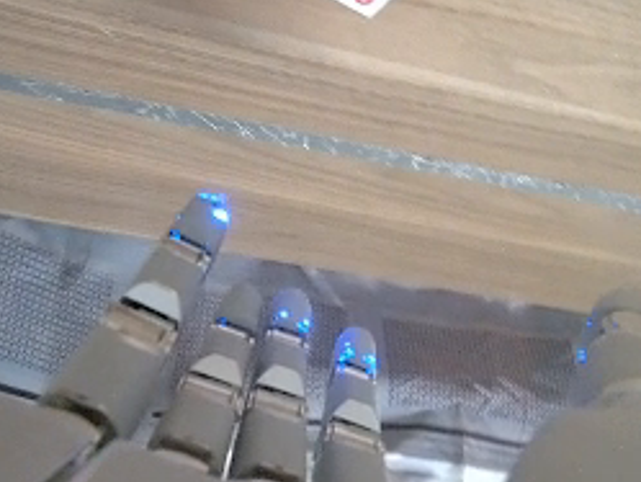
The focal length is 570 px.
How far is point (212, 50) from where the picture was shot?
27.2 centimetres

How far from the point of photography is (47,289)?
0.54 m

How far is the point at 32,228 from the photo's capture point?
54.9cm

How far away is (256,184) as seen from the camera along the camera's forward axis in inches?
15.99

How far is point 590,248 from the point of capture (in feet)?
1.46

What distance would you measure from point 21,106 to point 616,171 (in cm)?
33.5

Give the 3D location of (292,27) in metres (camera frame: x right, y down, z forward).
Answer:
(-0.011, -0.078, 0.251)

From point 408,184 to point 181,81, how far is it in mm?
153

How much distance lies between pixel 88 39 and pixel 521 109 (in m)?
0.20

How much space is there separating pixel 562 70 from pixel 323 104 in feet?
0.36

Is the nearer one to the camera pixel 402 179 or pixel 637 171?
pixel 637 171

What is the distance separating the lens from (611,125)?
0.29m

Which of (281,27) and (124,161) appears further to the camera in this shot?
(124,161)

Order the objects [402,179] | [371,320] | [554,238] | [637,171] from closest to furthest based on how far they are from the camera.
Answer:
[637,171] → [402,179] → [554,238] → [371,320]

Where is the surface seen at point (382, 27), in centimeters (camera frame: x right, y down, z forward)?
(2.5, -7.6, 24.5)

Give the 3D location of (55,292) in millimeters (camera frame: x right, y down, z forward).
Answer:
(-252, 48, 546)

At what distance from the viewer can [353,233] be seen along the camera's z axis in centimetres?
47.2

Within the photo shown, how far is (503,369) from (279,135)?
35.2cm

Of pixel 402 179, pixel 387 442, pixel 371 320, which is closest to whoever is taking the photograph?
pixel 402 179

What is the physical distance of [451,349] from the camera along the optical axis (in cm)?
56.9

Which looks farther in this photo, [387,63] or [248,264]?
[248,264]

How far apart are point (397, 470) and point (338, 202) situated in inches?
9.25

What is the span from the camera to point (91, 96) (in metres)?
0.32
